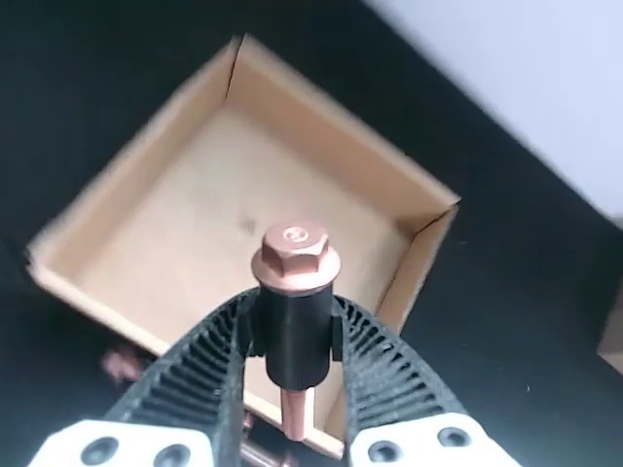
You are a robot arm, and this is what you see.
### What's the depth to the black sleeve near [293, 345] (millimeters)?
It's 118 mm away.

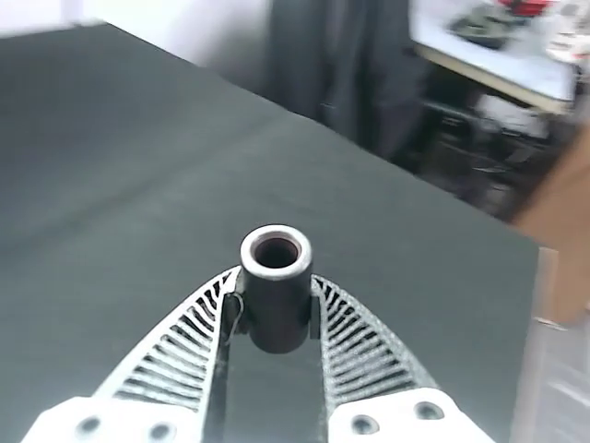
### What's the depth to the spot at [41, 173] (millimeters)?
It's 303 mm away.

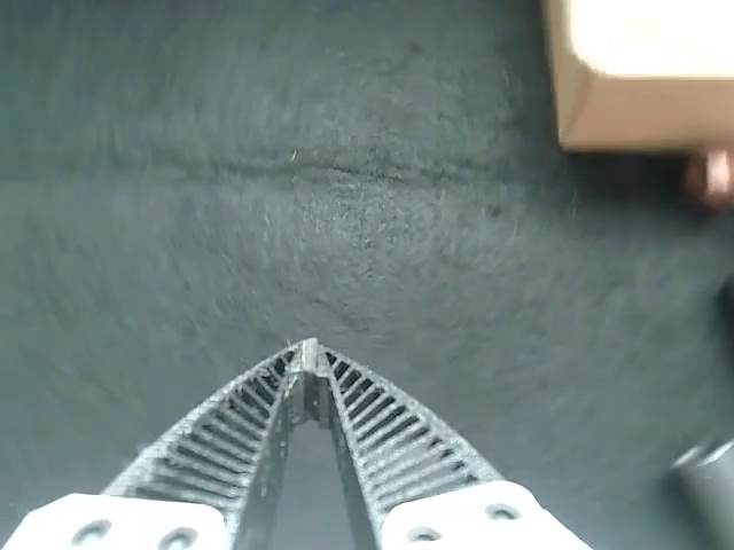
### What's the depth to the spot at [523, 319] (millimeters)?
It's 174 mm away.

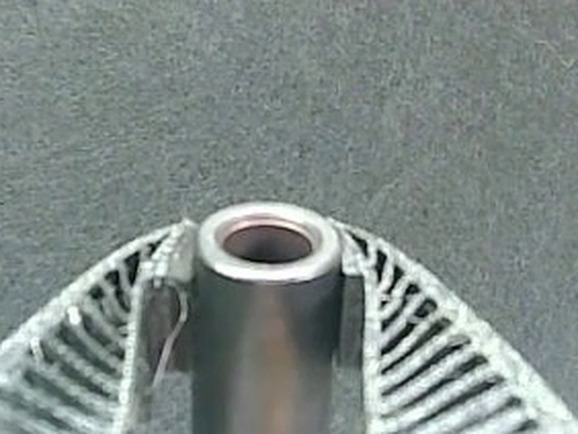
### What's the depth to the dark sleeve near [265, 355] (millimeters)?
It's 124 mm away.

